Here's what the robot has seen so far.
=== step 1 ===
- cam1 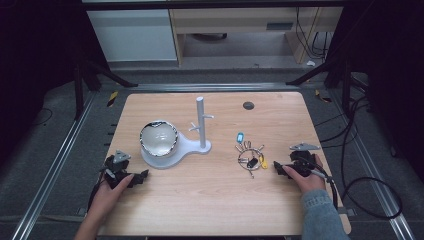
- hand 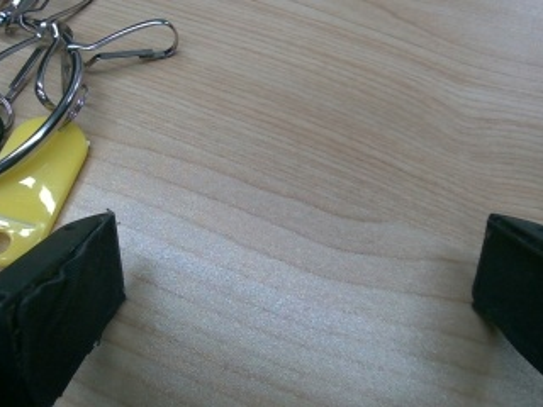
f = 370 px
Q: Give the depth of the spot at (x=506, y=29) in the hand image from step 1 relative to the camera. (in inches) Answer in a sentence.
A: The distance between the lens and the spot at (x=506, y=29) in the hand image from step 1 is 5.8 in.
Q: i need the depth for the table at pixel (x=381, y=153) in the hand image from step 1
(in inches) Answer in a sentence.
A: The estimated depth of the table at pixel (x=381, y=153) in the hand image from step 1 from the camera is 4.6 in.
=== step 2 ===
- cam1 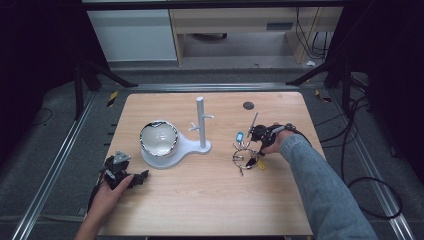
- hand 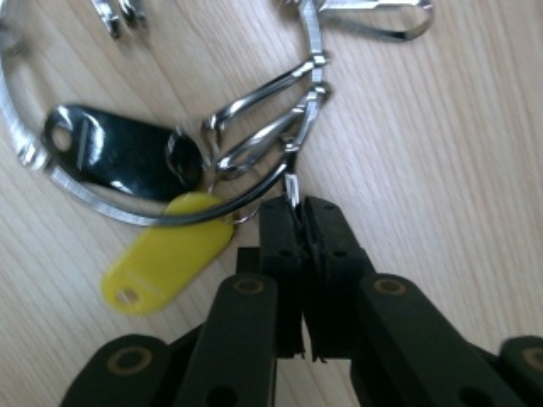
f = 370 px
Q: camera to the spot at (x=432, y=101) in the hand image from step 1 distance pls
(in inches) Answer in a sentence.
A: Along the camera's viewing axis, the spot at (x=432, y=101) in the hand image from step 1 is 5.1 in out.
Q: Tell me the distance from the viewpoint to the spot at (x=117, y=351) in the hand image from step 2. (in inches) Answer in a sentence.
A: Relative to the camera, the spot at (x=117, y=351) in the hand image from step 2 sits at a depth of 2.2 in.
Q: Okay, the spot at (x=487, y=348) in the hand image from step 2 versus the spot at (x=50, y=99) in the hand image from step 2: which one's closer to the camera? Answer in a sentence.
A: Comparing the spot at (x=487, y=348) in the hand image from step 2 and the spot at (x=50, y=99) in the hand image from step 2, the smaller distance from the camera belongs to the spot at (x=50, y=99) in the hand image from step 2.
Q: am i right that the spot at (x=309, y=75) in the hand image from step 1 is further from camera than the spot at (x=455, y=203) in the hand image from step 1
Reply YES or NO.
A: YES
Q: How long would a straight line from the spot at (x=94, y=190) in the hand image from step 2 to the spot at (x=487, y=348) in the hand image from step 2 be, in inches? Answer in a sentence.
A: As the crow flies, the spot at (x=94, y=190) in the hand image from step 2 to the spot at (x=487, y=348) in the hand image from step 2 is 5.4 in.
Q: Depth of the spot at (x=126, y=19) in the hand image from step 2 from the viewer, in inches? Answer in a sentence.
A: Seen from the camera, the spot at (x=126, y=19) in the hand image from step 2 lies at a depth of 3.9 in.
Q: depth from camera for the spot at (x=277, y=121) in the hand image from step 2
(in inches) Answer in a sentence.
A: The spot at (x=277, y=121) in the hand image from step 2 has a depth from the camera of 4.2 in.
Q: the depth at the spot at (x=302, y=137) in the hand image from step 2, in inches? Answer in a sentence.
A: From where the picture was taken, the spot at (x=302, y=137) in the hand image from step 2 is about 4.2 in away.
